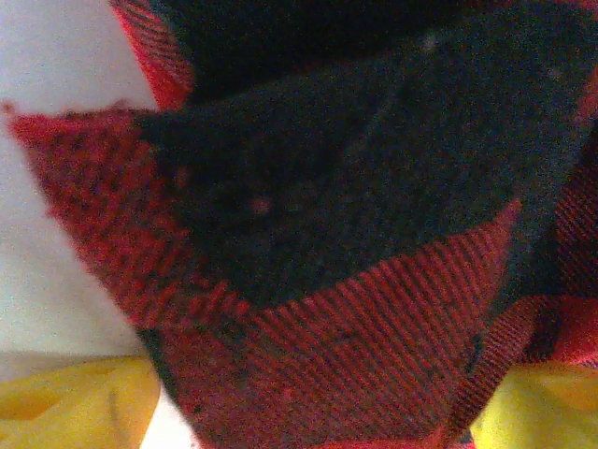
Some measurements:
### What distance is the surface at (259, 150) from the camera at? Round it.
Depth: 5 cm.

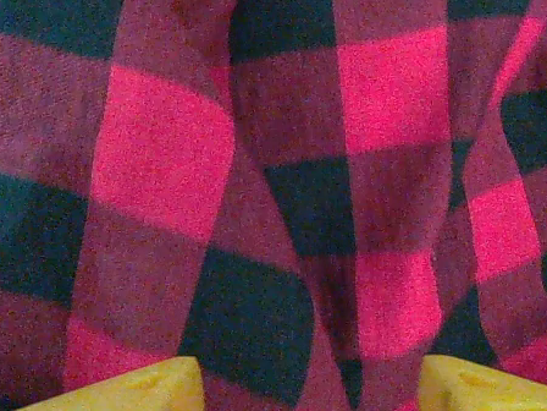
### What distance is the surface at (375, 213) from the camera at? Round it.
Depth: 18 cm.

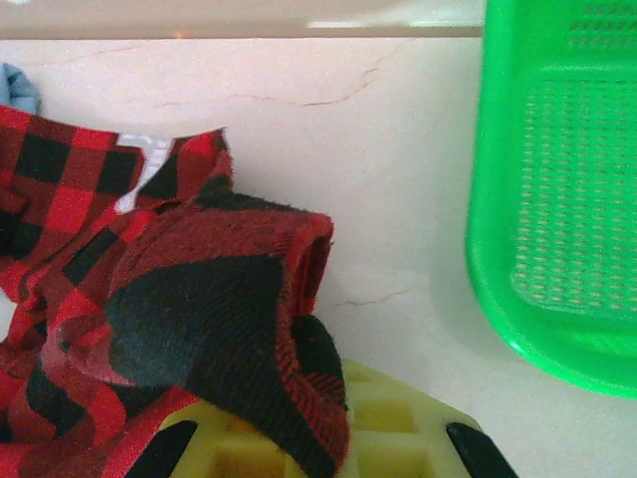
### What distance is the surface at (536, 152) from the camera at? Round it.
Depth: 29 cm.

